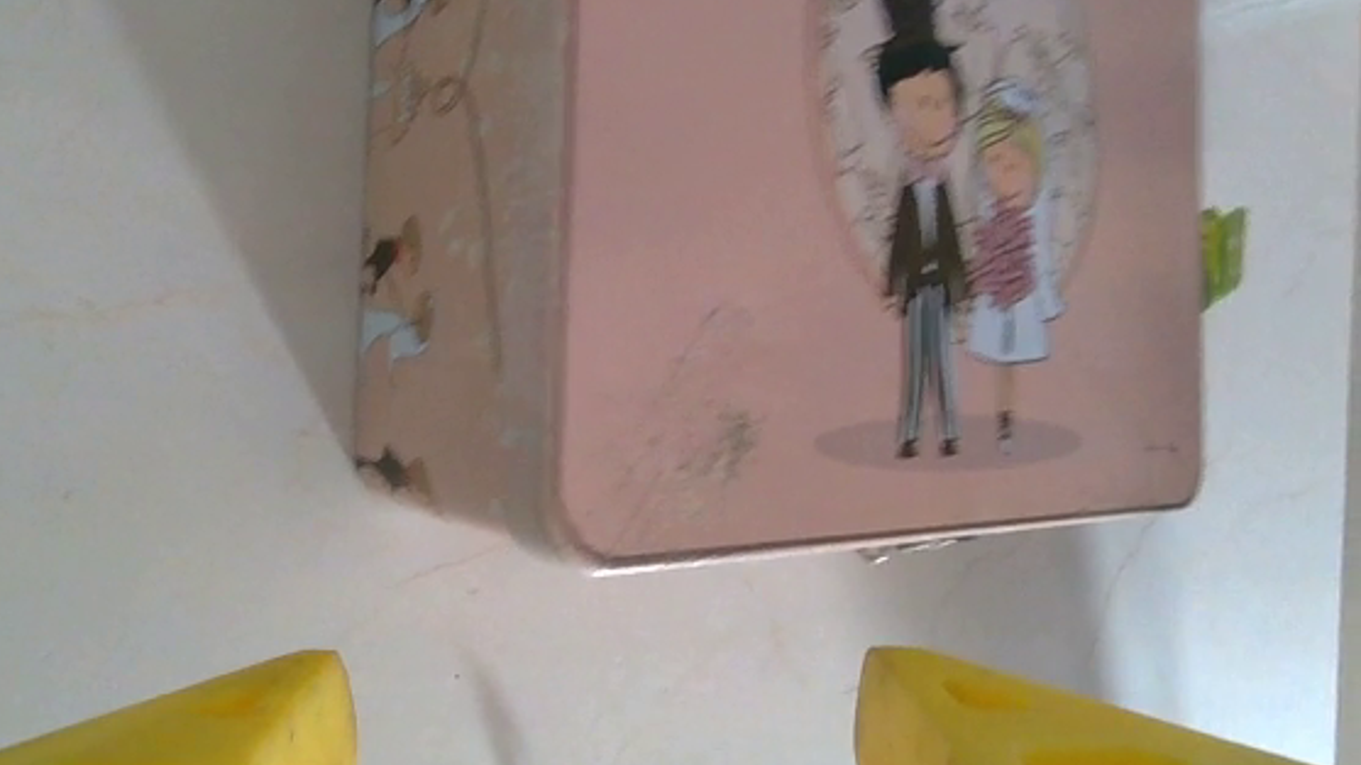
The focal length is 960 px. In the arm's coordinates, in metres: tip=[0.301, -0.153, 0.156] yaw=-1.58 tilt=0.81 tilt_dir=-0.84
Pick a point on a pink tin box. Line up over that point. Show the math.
Pink tin box: pixel (858, 172)
Going straight down, the gripper lands at: (203, 541)
Gap right in the picture ≈ 0.112 m
Gap up in the picture ≈ 0.078 m
Picture right, in the arm's axes = (cos(yaw), sin(yaw)) = (cos(-1.58), sin(-1.58)) = (-0.009, -1.000)
Picture up, in the arm's axes = (-sin(yaw), cos(yaw)) = (1.000, -0.009)
Move = gap right × picture right + gap up × picture up = 0.112 × (-0.009, -1.000) + 0.078 × (1.000, -0.009) = (0.077, -0.113) m
New position = tip + move = (0.301, -0.153) + (0.077, -0.113) = (0.378, -0.266) m
Distance to move = √(0.077² + (-0.113)²) = 0.137 m
Lined up already (within 0.02 m)? 0.137 ≥ 0.02, so no
